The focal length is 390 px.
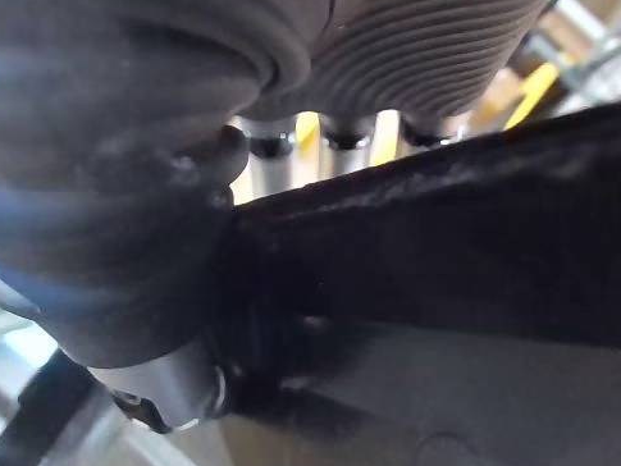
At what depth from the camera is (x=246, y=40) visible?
0.147ft

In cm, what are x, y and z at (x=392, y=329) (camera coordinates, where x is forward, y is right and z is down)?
(7.1, 1.5, 1.8)

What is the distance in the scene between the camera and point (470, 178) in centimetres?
4.8

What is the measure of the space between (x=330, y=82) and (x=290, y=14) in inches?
1.15

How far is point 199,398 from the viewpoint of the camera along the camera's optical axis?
0.261 feet

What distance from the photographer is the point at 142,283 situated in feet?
0.193

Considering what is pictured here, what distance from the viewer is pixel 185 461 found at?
0.100 m

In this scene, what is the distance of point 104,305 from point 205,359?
0.025 meters

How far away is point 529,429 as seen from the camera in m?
0.069

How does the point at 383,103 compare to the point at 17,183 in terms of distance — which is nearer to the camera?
the point at 17,183

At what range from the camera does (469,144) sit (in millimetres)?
49

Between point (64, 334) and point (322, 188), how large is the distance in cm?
4.7

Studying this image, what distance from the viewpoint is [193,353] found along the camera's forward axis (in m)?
0.072

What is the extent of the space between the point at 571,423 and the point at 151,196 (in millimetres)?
75

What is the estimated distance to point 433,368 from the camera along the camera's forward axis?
0.068 metres

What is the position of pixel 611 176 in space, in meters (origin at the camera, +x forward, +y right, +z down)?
(0.040, 0.029, -0.005)

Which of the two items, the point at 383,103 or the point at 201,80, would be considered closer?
the point at 201,80

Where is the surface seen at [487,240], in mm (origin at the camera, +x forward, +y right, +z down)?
(58, 25, 1)

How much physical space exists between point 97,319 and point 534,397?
74 millimetres

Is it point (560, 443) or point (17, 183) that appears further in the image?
point (560, 443)

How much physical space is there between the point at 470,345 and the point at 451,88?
4.5 centimetres
